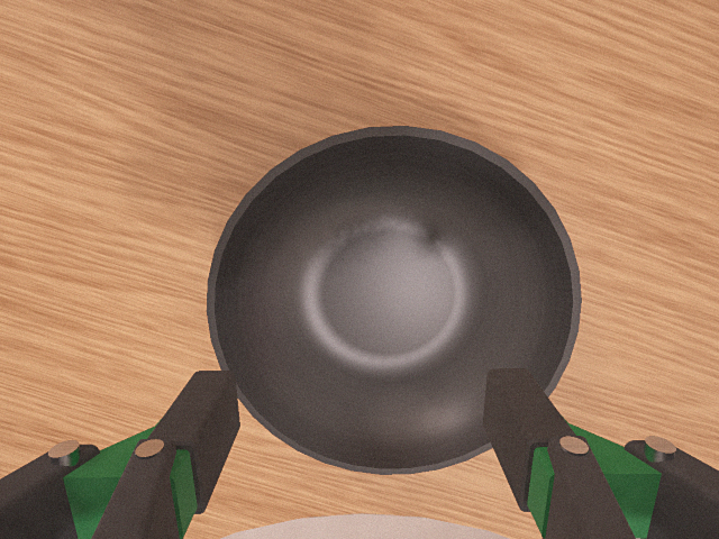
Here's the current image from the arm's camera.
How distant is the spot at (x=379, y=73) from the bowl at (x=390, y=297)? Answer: 0.090m
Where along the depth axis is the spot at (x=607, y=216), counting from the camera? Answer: 0.176m
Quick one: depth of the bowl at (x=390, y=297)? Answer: 0.184m
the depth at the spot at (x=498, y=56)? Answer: 0.161m
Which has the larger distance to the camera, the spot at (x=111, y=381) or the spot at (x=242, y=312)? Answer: the spot at (x=111, y=381)
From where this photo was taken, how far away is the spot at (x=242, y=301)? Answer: 0.169m
